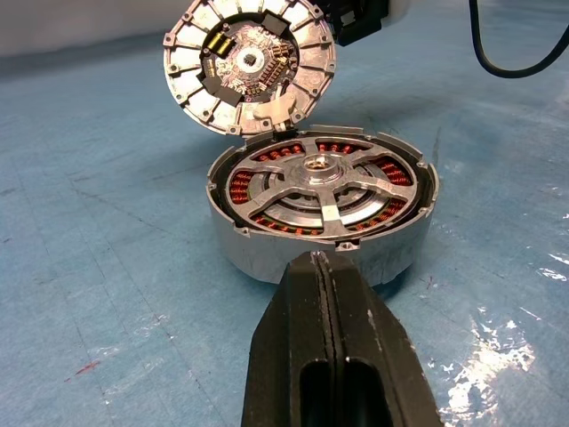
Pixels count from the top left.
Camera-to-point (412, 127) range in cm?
25.2 centimeters.
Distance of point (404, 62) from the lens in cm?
37.1 centimeters.
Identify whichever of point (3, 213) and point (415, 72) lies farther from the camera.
Point (415, 72).
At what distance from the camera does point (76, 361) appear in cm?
12.0 centimeters.
